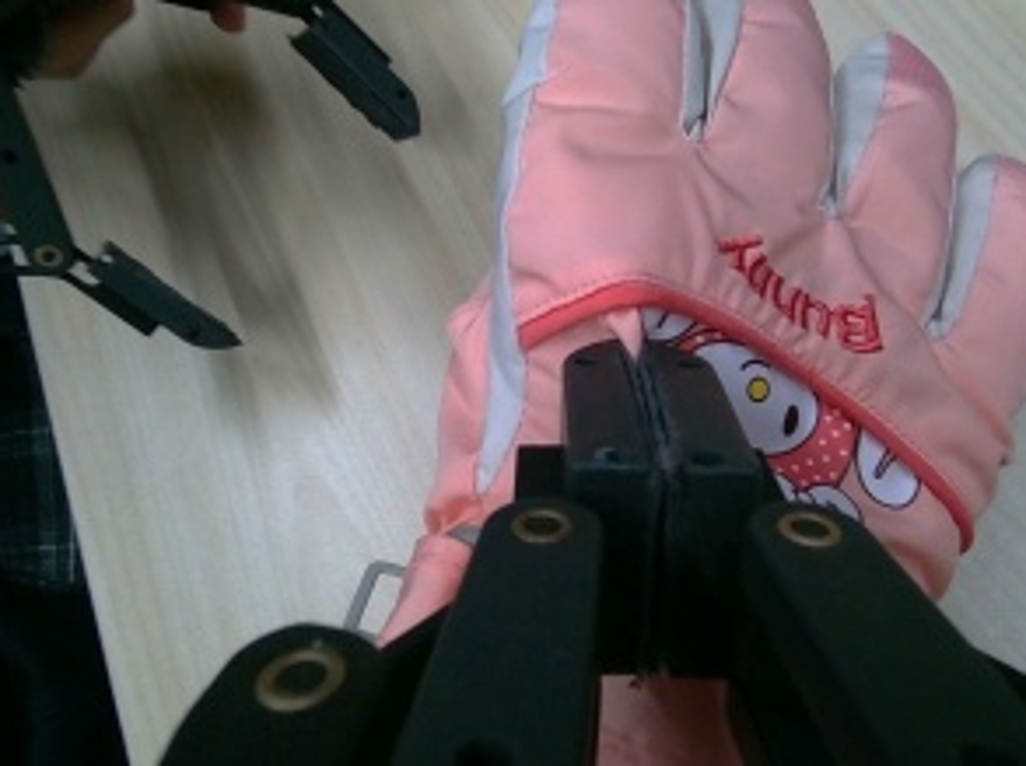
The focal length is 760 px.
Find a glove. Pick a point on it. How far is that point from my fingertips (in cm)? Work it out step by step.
Where the fingertips would meet: at (615, 390), depth ≈ 11.2 cm
Glove: at (744, 218), depth ≈ 12.7 cm
Ahead = object depth - fingertip depth = 12.7 - 11.2 = 1.5 cm
Right of the fingertips ≈ 2.3 cm
Down from the fingertips ≈ -2.8 cm
Straight-line distance = sqrt(ahead^2 + right^2 + down^2) = sqrt(1.5^2 + 2.3^2 + (-2.8)^2) = 3.9 cm
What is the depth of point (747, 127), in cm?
13.8
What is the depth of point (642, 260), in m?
0.115
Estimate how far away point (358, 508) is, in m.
0.210
